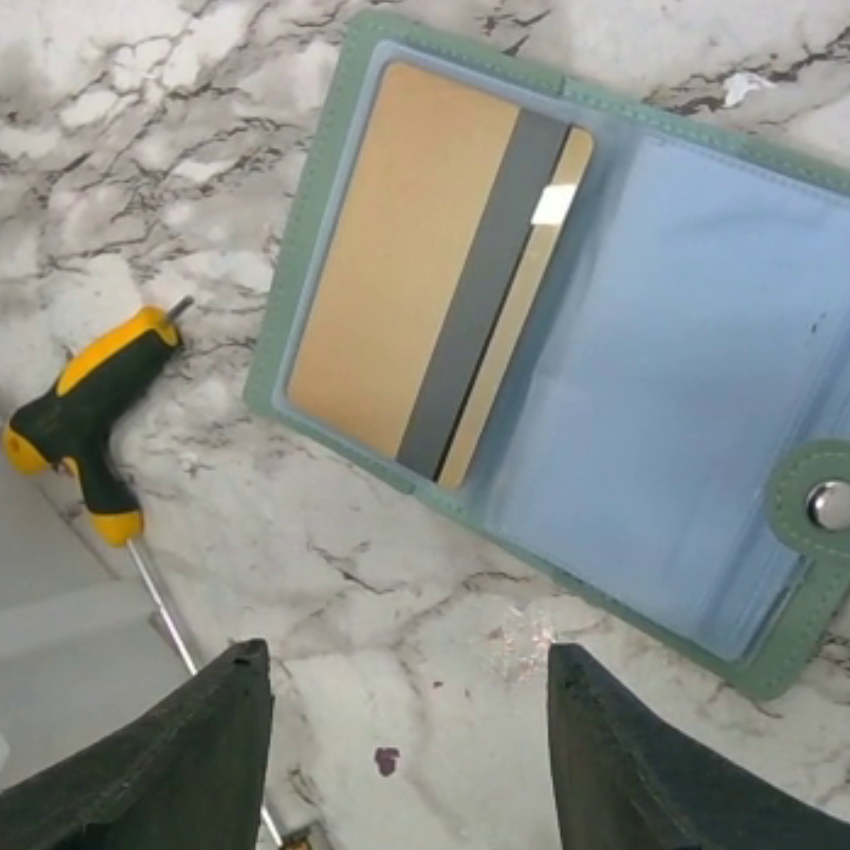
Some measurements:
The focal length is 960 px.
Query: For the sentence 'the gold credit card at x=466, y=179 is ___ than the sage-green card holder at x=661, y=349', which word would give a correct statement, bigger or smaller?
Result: smaller
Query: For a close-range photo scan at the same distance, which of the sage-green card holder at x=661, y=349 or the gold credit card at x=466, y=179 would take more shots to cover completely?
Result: the sage-green card holder
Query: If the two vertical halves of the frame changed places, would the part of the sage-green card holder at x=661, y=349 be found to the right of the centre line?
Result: no
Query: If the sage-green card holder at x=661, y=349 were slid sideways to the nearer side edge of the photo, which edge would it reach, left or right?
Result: right
